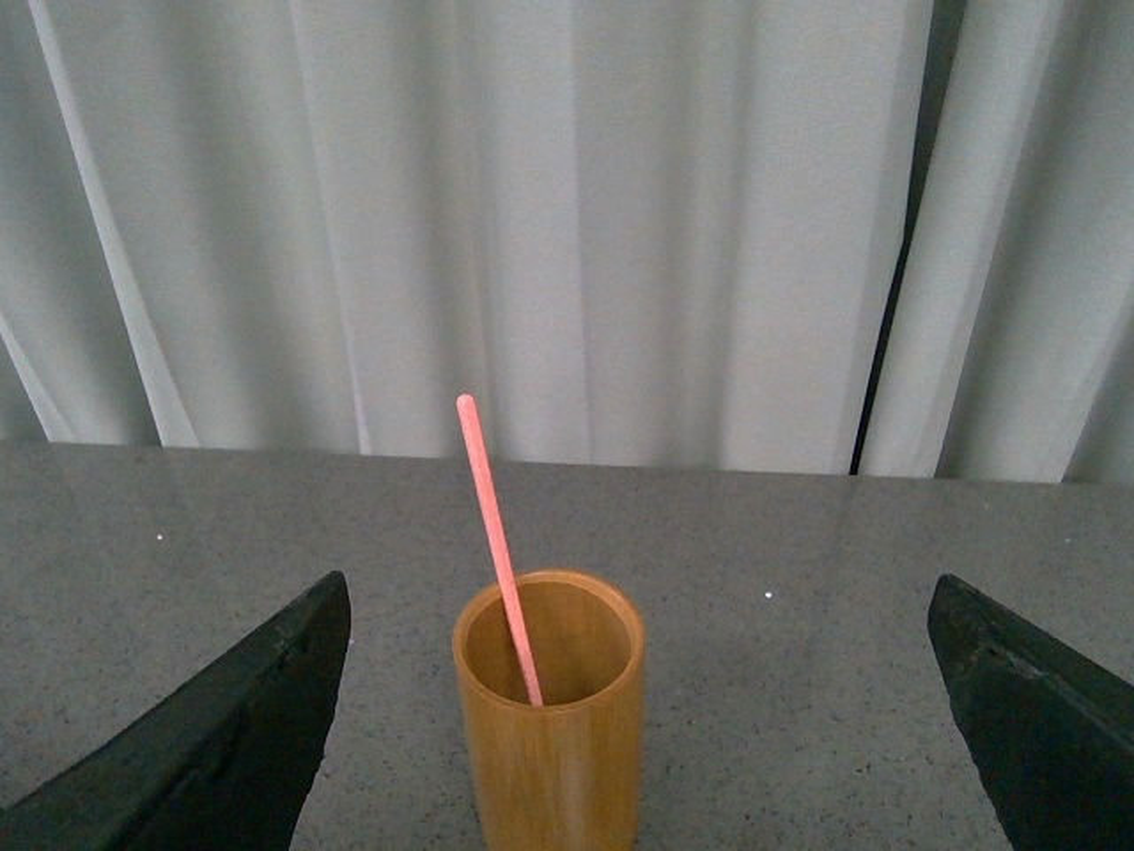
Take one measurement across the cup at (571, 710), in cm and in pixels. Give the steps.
True size: about 7.1 cm
Opposite edges: (463, 710), (642, 710)
Apparent size = 642 - 463 = 179 px
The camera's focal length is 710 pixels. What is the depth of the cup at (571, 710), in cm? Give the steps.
Distance = focal length * true size / apparent size = 710 * 7.1 / 179 = 28.2 cm
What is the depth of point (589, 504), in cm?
58.7
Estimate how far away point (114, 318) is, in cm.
63.8
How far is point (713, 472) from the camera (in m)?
0.628
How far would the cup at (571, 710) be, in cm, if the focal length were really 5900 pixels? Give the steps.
Distance = focal length * true size / apparent size = 5900 * 7.1 / 179 = 234.0 cm
